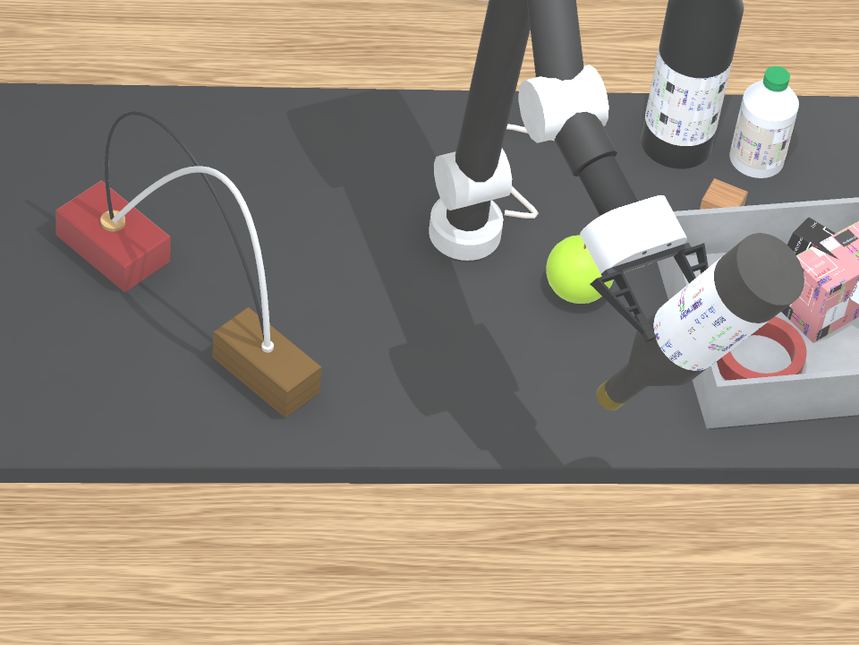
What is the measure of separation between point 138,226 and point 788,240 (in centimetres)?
76.6

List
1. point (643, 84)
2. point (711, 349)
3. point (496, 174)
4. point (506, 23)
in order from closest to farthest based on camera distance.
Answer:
point (711, 349)
point (506, 23)
point (496, 174)
point (643, 84)

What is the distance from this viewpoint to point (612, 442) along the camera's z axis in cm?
319.4

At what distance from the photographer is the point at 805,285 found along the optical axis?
10.724ft

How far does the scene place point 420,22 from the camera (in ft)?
16.01

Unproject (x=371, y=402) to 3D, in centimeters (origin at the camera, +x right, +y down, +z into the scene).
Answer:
(-6.4, 8.9, 320.1)

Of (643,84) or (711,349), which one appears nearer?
(711,349)

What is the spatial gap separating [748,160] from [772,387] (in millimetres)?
385

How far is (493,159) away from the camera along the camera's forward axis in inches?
127.52

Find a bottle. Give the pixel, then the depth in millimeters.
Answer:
[710, 317], 2741 millimeters

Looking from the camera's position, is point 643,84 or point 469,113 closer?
point 469,113

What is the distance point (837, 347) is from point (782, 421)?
5.23 inches

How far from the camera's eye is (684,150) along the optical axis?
3.45m

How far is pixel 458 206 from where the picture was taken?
327.7cm

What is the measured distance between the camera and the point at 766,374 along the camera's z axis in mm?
3240

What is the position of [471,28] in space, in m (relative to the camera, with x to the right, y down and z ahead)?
(0.071, -0.500, 4.882)

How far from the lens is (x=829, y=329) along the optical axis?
3.31 metres

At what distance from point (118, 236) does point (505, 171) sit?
446mm
